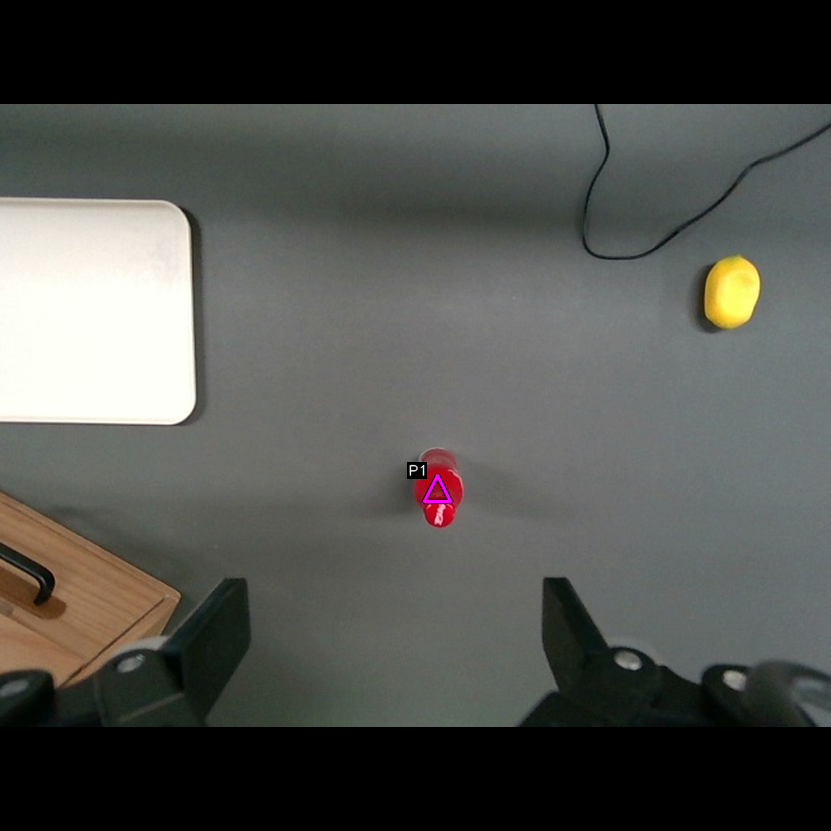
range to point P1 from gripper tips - 13 inches
